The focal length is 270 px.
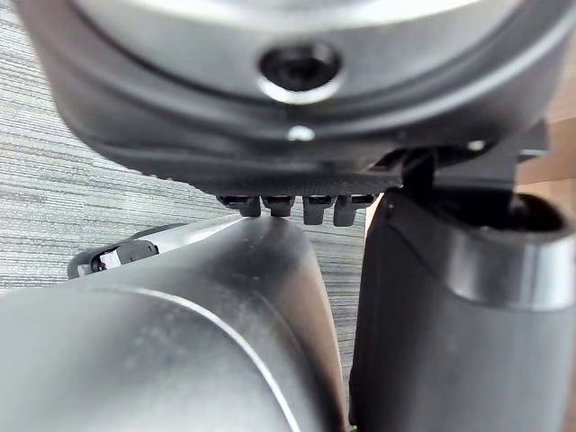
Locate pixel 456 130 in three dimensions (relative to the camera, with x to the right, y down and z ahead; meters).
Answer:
(0.028, -0.018, 0.047)

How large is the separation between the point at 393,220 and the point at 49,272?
550 millimetres

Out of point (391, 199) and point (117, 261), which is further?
point (117, 261)

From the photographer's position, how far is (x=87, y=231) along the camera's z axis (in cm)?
43.4

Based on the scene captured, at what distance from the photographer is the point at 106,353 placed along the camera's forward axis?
4.9 centimetres

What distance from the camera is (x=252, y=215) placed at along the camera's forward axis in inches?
6.51

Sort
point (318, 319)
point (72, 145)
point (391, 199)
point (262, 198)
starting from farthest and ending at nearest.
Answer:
1. point (72, 145)
2. point (262, 198)
3. point (318, 319)
4. point (391, 199)

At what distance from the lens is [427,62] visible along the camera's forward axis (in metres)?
0.04

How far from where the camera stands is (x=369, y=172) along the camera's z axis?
0.228 feet

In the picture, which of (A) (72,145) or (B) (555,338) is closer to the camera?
(B) (555,338)

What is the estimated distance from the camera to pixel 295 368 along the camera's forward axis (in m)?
0.06

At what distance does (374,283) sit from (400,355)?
0.053ft

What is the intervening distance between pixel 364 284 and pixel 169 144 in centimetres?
5.5

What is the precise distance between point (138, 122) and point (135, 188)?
48.6 cm

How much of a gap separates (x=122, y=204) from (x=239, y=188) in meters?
0.46

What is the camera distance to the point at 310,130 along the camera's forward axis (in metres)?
0.05

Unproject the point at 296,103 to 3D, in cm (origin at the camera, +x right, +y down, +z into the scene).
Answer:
(-0.1, -2.2, 4.5)

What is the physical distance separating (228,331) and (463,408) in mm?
44

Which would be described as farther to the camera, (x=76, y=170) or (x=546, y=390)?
(x=76, y=170)

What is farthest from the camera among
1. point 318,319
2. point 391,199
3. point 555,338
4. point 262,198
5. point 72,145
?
point 72,145

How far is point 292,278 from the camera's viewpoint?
97 millimetres

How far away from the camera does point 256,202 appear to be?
0.468 ft

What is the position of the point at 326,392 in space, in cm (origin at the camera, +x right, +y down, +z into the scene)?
(0.7, 4.1, 6.7)
